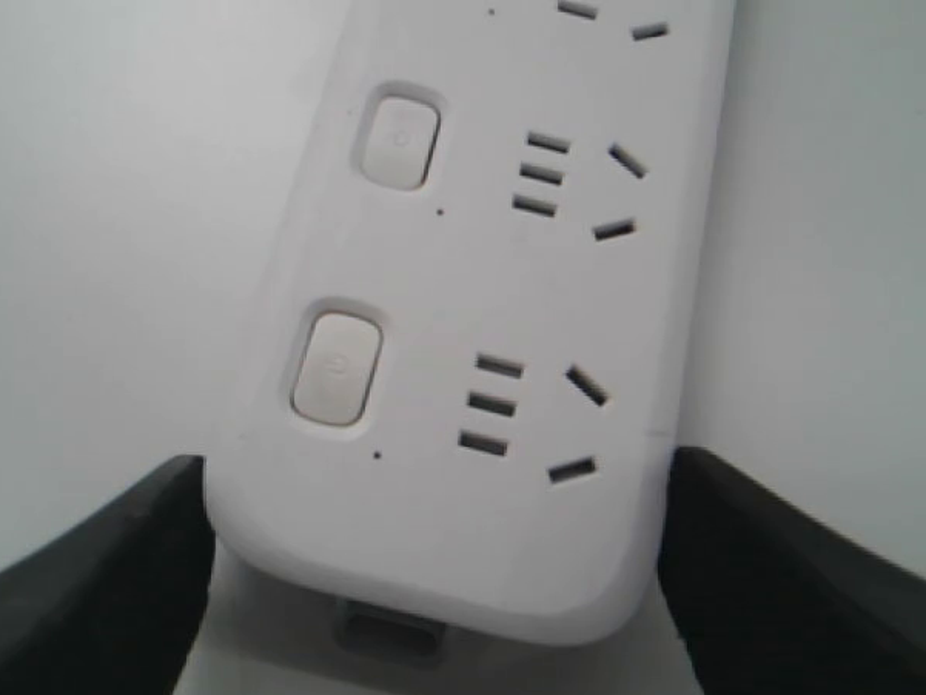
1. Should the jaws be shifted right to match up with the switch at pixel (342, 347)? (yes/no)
No.
